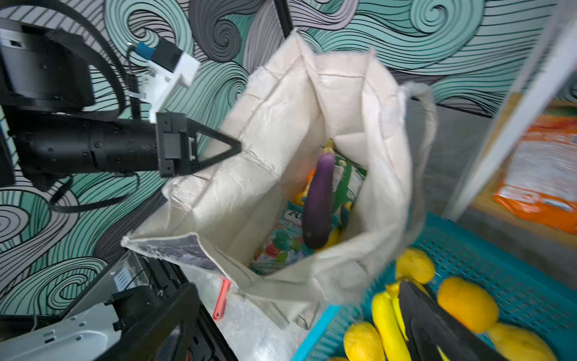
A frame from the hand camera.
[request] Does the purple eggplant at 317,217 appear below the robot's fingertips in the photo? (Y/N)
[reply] N.
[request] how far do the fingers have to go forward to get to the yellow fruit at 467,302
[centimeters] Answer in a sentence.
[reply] That'd be 11.0 cm.
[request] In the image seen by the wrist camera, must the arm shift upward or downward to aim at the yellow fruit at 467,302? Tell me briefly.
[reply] Down, in its own frame.
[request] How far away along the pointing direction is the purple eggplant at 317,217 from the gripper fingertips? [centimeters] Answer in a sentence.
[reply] I'd say 20.2 cm.
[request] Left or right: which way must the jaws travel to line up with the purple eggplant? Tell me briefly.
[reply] The purple eggplant? right.
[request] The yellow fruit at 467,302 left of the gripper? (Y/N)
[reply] N
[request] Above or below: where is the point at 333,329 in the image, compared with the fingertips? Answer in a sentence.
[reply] In the image, the point at 333,329 is below the fingertips.
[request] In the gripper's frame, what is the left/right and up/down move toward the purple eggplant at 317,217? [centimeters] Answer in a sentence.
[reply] It's 3.8 cm right and 11.2 cm down in the gripper's frame.
